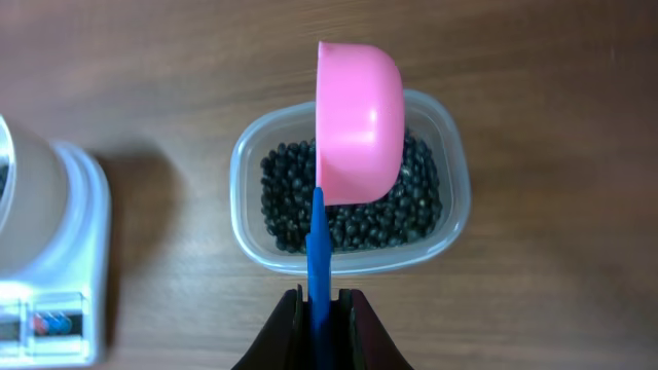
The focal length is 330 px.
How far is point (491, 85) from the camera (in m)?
0.288
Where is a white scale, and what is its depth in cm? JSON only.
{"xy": [53, 294], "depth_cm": 31.5}
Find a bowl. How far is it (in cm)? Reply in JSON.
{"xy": [286, 126], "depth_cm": 25.3}
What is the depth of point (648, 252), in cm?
23.5
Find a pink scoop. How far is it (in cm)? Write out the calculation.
Position in the image: (360, 98)
Opposite edges: (316, 123), (403, 123)
Size in pixels = 403 - 316 = 87 px
True size: about 3.6 cm
Depth = focal length * true size / size in pixels = 330 * 3.6 / 87 = 13.7 cm
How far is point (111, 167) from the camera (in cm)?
36.3
